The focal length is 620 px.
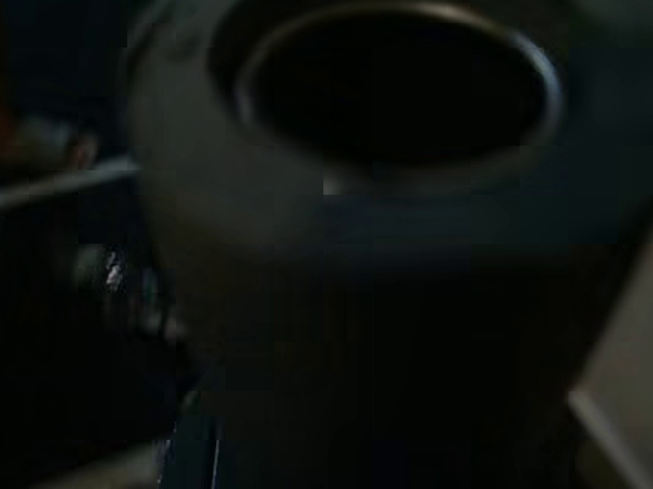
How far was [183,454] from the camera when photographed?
0.070 metres

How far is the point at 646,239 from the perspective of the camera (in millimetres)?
45

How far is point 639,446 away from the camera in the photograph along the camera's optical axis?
0.664 m

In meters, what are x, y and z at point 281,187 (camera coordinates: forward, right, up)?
(0.039, -0.003, 0.004)

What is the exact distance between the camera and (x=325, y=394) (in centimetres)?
4.7

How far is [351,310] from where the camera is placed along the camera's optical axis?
4.0cm

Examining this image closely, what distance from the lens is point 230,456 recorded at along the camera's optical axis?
63 mm

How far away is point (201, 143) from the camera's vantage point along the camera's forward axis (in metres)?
0.041

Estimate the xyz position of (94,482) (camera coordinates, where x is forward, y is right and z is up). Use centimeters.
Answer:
(80.8, -30.6, -31.3)

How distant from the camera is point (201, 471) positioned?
6.9cm

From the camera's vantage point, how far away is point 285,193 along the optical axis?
39mm

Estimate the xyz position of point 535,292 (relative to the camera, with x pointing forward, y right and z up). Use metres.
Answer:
(0.041, 0.013, -0.003)

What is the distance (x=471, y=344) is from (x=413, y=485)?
1.9 centimetres
